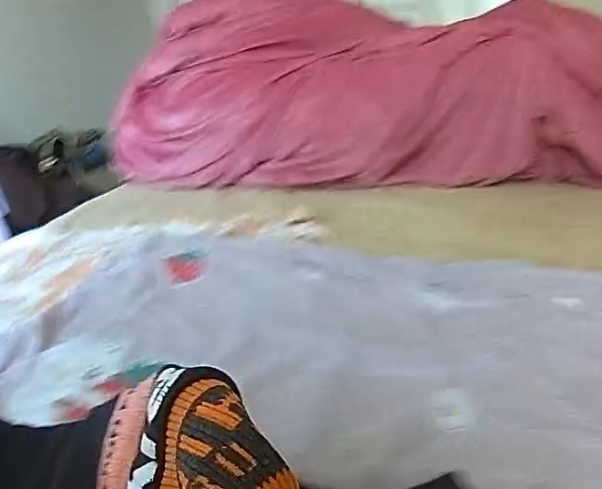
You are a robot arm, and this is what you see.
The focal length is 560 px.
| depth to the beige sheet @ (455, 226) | 0.819 meters |
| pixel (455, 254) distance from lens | 0.702 meters |
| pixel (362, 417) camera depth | 0.376 meters |
